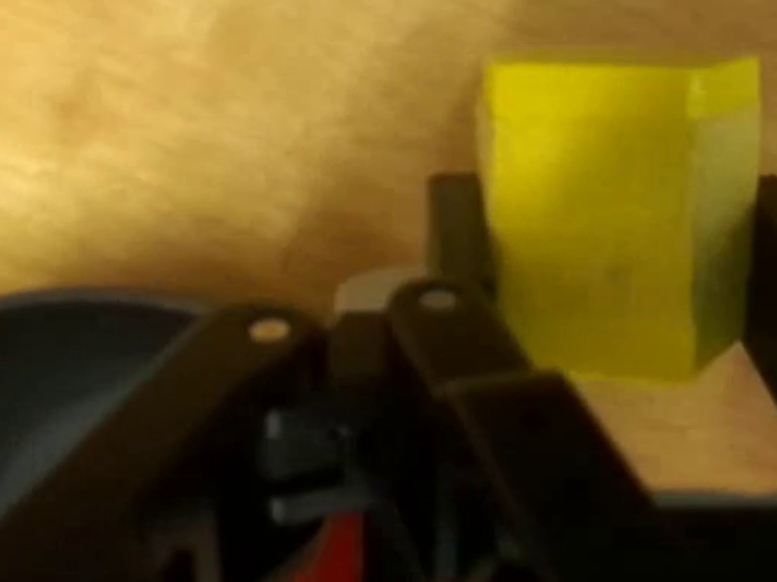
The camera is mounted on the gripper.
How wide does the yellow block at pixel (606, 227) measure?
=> 3.7 centimetres
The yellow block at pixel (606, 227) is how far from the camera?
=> 15.0 centimetres
